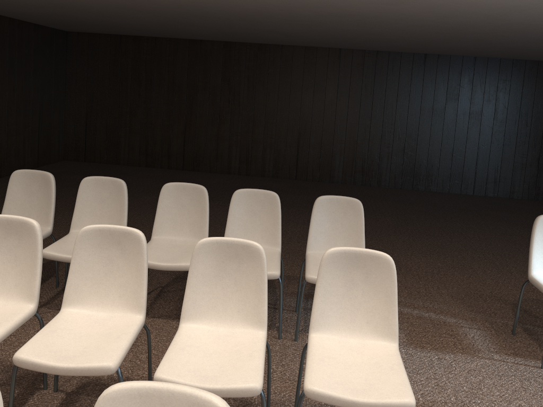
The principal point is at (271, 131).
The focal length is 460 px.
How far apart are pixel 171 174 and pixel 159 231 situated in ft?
16.1

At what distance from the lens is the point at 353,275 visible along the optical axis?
91.9 inches

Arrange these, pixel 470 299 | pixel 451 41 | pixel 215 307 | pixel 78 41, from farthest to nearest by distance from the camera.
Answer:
pixel 78 41 → pixel 451 41 → pixel 470 299 → pixel 215 307

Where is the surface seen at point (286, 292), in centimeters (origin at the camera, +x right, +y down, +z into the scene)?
(12, 133, 382)

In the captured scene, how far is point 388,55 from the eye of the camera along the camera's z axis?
831 centimetres

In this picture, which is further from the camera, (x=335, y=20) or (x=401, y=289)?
(x=335, y=20)

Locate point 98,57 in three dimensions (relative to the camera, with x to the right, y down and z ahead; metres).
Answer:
(-3.24, -1.40, 8.73)

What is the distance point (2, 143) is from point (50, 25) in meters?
2.17

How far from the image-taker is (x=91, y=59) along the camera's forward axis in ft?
28.7

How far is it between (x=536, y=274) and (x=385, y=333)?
1671 mm

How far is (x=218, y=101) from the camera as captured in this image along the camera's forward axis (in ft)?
28.3

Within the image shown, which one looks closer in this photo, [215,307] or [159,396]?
[159,396]

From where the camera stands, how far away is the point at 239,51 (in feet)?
27.9

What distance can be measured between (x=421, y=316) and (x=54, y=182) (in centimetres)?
302

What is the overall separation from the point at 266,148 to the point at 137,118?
2.51m

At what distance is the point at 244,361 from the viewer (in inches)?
80.2

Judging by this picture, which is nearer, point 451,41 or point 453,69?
point 451,41

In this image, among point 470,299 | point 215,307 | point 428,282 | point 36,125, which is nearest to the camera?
point 215,307

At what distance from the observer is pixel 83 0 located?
5.01 m

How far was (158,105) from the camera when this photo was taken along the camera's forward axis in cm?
872

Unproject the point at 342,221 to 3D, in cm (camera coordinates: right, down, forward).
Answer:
(53, 67, 348)

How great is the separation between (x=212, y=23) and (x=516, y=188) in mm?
6104

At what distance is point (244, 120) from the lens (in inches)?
339
